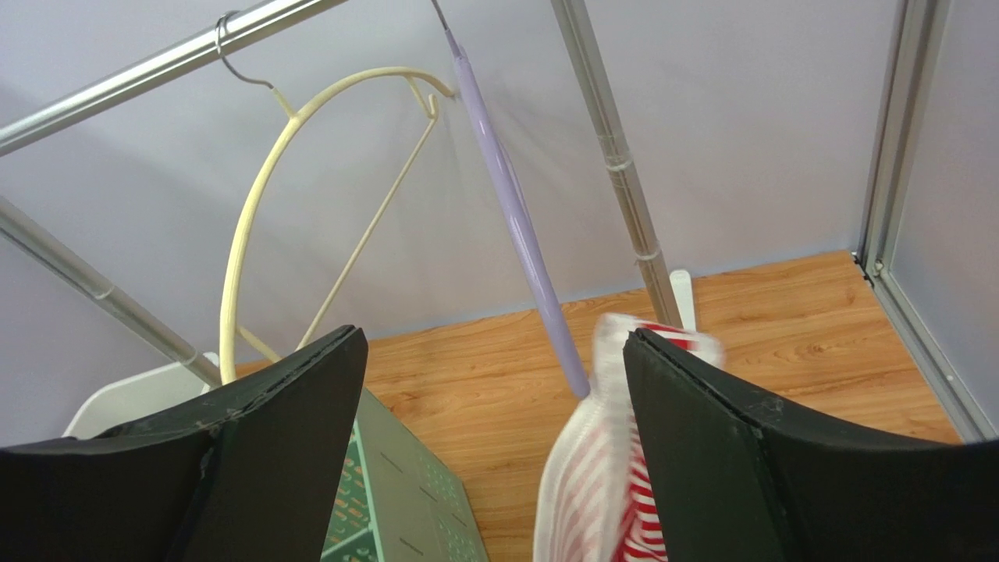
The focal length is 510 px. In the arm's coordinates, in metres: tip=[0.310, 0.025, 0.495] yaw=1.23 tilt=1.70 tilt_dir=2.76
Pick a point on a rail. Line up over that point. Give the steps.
Rail: at (141, 65)
Going straight down, the gripper lands: below the picture
Gap right in the picture ≈ -0.243 m
Gap up in the picture ≈ 0.267 m
Picture right, in the arm's axes = (cos(yaw), sin(yaw)) = (cos(1.23), sin(1.23)) = (0.334, 0.942)
Picture up, in the arm's axes = (-sin(yaw), cos(yaw)) = (-0.942, 0.334)
Move = gap right × picture right + gap up × picture up = -0.243 × (0.334, 0.942) + 0.267 × (-0.942, 0.334) = (-0.333, -0.140) m
Target = tip + move = (0.310, 0.025) + (-0.333, -0.140) = (-0.023, -0.115) m
Length of the move = √((-0.333)² + (-0.140)²) = 0.361 m
Lined up already (within 0.02 m)? 0.361 ≥ 0.02, so no
